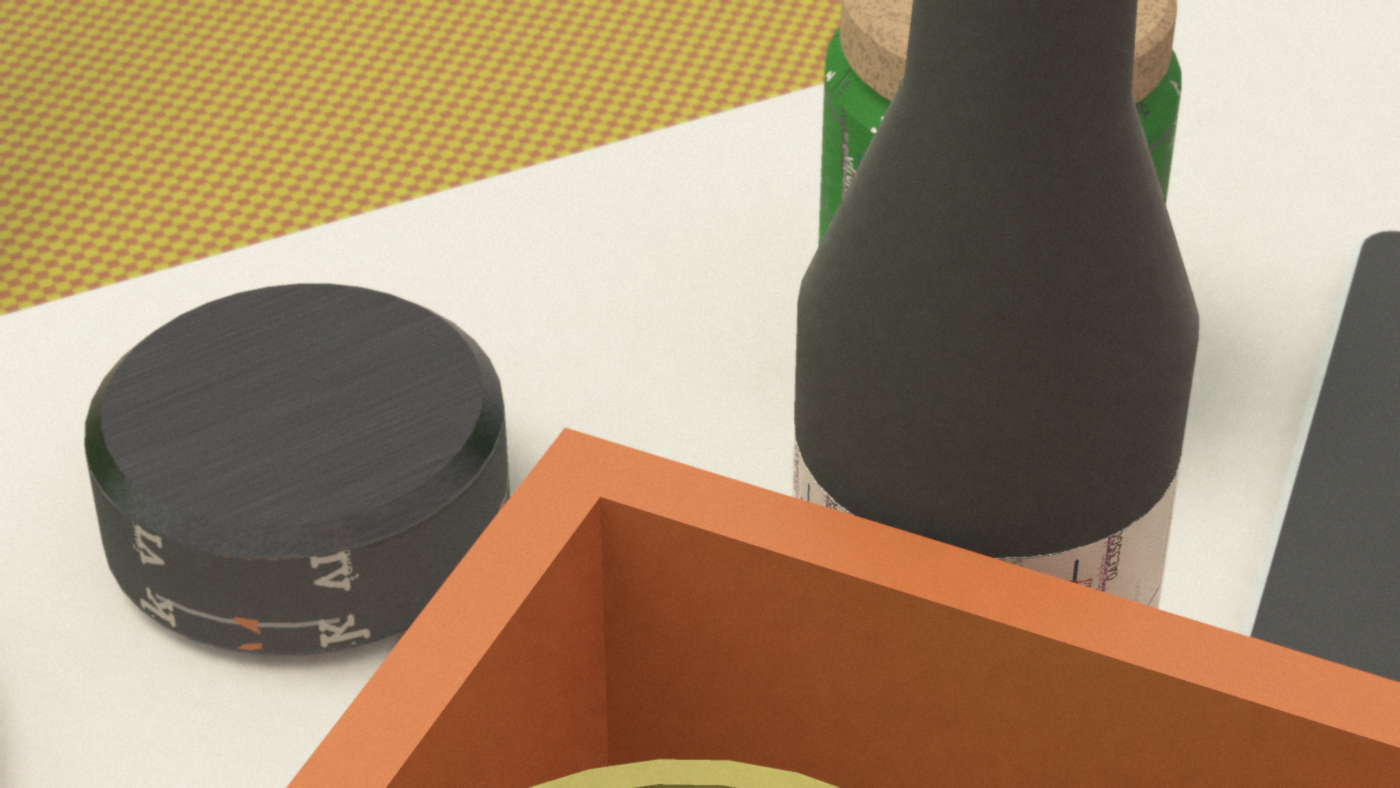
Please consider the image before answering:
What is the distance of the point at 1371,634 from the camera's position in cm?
53.9

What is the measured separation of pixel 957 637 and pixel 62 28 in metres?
1.869

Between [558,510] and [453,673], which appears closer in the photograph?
[453,673]

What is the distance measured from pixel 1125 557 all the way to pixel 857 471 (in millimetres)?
44

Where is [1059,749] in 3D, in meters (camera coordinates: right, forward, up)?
(0.052, 0.393, -0.051)

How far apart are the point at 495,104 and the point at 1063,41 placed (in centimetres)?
172.6

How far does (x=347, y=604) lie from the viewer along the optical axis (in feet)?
1.752

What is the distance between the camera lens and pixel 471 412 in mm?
549

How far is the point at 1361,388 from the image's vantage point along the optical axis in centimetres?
59.8

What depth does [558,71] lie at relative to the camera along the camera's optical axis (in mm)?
2102

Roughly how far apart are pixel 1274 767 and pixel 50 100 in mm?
1809

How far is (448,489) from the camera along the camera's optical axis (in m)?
0.536

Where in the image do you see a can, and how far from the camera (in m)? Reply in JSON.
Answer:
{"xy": [295, 466], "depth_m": 0.537}

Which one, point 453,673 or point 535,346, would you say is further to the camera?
point 535,346

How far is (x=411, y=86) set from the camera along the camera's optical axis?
2.085m

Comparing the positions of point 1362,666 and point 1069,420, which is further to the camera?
point 1362,666

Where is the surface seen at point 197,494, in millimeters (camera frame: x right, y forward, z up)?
(-98, 530, -20)

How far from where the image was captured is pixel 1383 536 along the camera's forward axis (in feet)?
1.840
